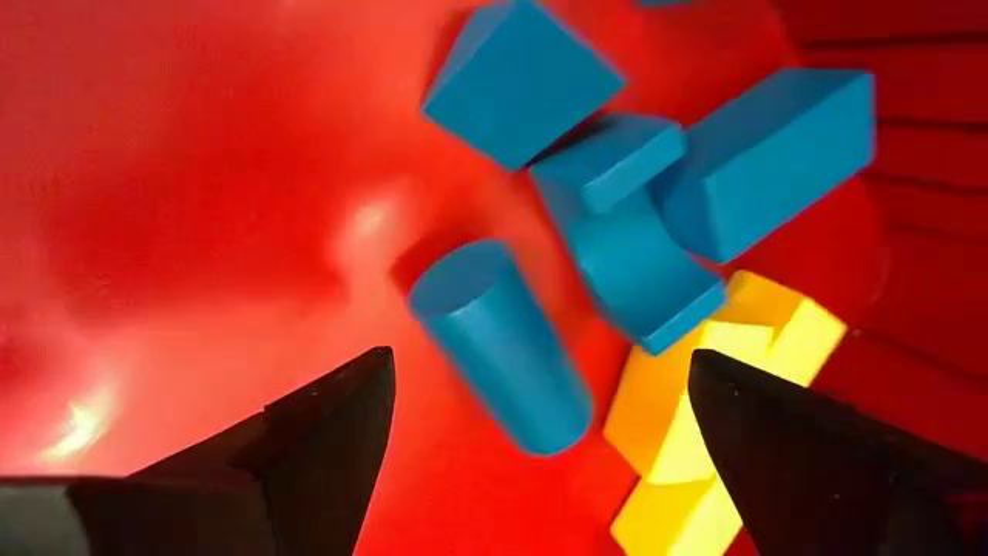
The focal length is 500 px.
Q: If the yellow block seen at (676, 519) were picked up and set down right beside the plain blue block seen at (479, 314), would it have moved mostly toward the camera or away from the camera?
A: toward the camera
Q: Using a heat-style depth colormap where near is light and far is dark, would the yellow block seen at (676, 519) or the plain blue block seen at (479, 314) be the lighter patch? Answer the yellow block seen at (676, 519) or the plain blue block seen at (479, 314).
A: the plain blue block
Q: If the plain blue block seen at (479, 314) is struck on the side facing toward the yellow block seen at (676, 519), which way does it get knocked from the camera's view, right or left?
A: left
Q: After rotating this photo by 180 degrees, is the plain blue block seen at (479, 314) to the left or right of the yellow block seen at (676, 519)?
A: right
